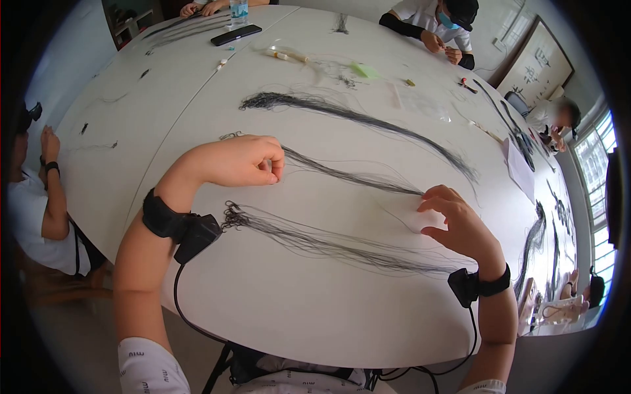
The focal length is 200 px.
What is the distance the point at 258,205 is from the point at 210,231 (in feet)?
0.31

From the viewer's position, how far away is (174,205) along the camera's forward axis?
167 mm

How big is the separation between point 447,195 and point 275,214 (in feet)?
0.83

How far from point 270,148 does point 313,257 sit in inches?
5.94

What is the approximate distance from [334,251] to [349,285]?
0.173 feet

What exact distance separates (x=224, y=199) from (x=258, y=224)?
0.07 meters

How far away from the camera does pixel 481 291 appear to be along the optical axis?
0.647 ft

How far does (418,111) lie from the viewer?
382mm

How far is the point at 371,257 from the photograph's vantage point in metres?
0.27

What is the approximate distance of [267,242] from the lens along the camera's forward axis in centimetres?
26.2

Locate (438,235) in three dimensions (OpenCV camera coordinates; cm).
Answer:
(18.4, 5.7, 25.5)

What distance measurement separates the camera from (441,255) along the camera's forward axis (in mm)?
282

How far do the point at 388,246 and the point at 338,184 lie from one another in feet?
0.40

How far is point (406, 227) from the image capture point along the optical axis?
11.48 inches

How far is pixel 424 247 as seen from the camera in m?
0.28

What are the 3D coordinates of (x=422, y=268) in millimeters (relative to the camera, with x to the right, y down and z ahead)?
(168, 111, 269)

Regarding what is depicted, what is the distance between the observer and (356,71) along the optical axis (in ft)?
1.34

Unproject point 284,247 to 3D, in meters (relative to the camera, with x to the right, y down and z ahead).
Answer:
(-0.041, 0.066, 0.262)
